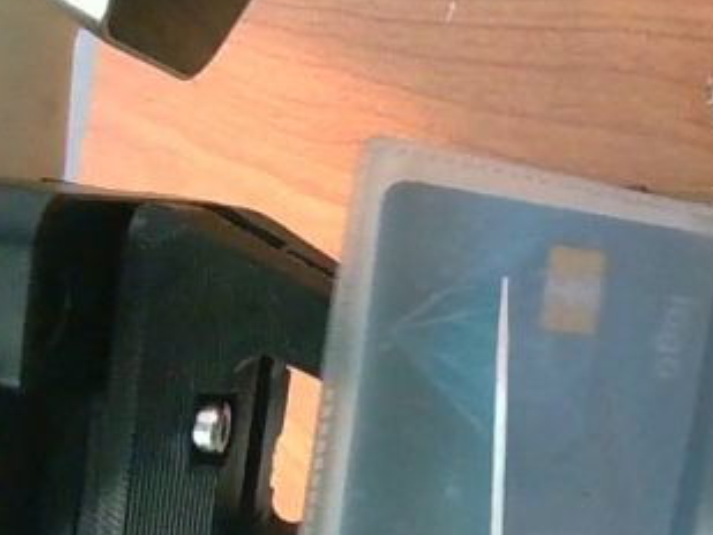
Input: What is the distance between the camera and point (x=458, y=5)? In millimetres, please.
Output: The camera is separated from point (x=458, y=5) by 214 millimeters.
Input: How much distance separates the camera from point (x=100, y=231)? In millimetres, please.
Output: Point (x=100, y=231) has a depth from the camera of 103 millimeters.
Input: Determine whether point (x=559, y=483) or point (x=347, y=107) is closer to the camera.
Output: Out of point (x=559, y=483) and point (x=347, y=107), closest to the camera is point (x=559, y=483).
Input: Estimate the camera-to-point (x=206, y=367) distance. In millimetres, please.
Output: The depth of point (x=206, y=367) is 111 millimeters.
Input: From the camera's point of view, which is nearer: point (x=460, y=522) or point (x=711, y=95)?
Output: Of point (x=460, y=522) and point (x=711, y=95), the one in front from the camera's view is point (x=460, y=522).
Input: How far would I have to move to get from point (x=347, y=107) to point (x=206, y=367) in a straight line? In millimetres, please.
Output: Point (x=347, y=107) and point (x=206, y=367) are 160 millimeters apart.
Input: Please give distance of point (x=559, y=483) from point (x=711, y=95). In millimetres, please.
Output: A string stretched from point (x=559, y=483) to point (x=711, y=95) would measure 72 millimeters.
